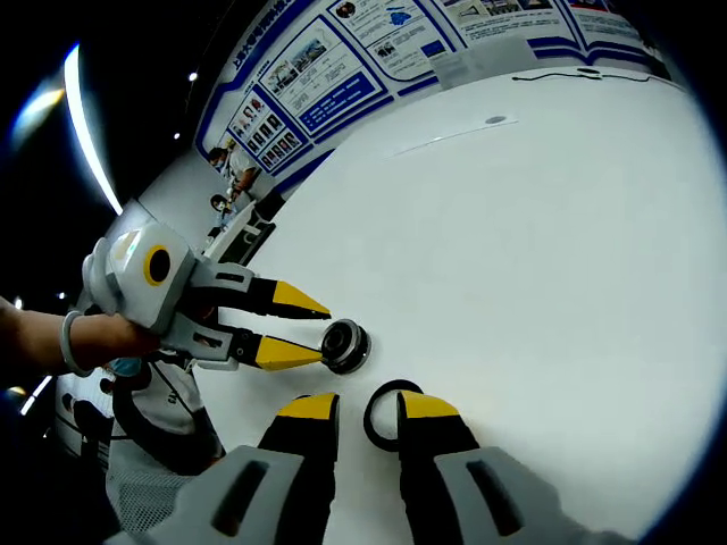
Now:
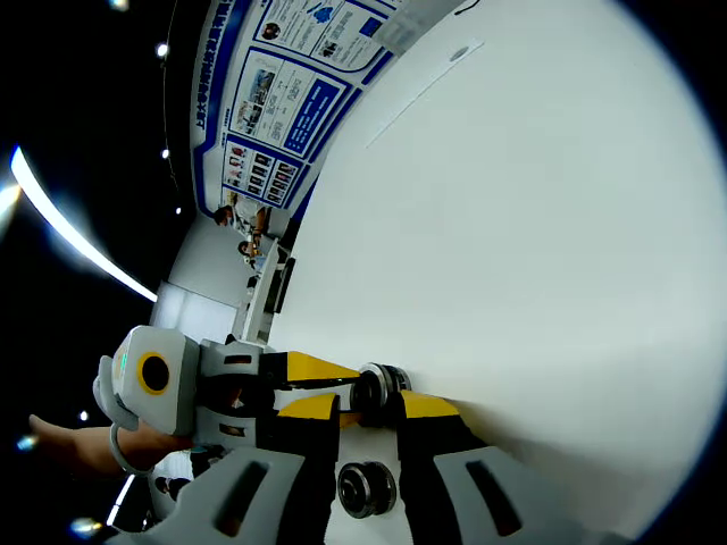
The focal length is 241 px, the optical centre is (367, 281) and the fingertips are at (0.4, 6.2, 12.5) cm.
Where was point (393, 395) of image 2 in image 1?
[362, 347]
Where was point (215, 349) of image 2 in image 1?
[206, 266]
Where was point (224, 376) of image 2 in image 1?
[212, 289]
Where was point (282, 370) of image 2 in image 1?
[269, 293]
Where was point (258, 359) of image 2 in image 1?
[250, 280]
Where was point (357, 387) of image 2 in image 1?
[330, 333]
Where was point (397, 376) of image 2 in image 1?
[365, 336]
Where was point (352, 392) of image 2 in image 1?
[325, 335]
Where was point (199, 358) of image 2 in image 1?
[192, 269]
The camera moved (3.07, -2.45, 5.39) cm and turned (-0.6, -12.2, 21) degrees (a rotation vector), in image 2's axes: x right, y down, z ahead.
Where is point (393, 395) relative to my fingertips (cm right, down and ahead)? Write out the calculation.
Match in image 1: (362, 347)
Lens distortion: too large to triangulate
Depth ≈ 12.3 cm
Right of the camera ≈ 1.4 cm
Down from the camera ≈ 6.4 cm
From the fingertips = (right, down, depth) - fingertips = (1.4, 6.4, 12.3) - (0.4, 6.2, 12.5) = (1.0, 0.2, -0.2) cm
Between the fingers? yes
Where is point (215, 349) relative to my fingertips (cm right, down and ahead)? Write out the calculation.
Match in image 1: (206, 266)
Lens distortion: too large to triangulate
Depth ≈ 15.2 cm
Right of the camera ≈ -11.7 cm
Down from the camera ≈ 5.2 cm
From the fingertips = (right, down, depth) - fingertips = (-11.7, 5.2, 15.2) - (0.4, 6.2, 12.5) = (-12.1, -1.0, 2.7) cm
Between the fingers? no
